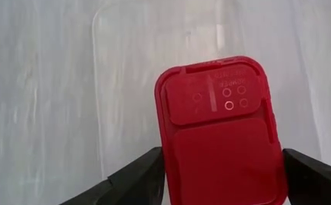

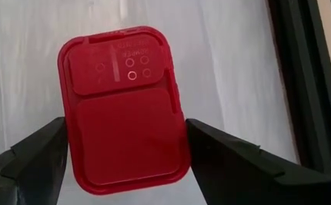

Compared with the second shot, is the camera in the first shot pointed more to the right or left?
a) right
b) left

b

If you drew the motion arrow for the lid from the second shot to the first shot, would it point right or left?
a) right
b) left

a

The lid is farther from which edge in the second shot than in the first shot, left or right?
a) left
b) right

b

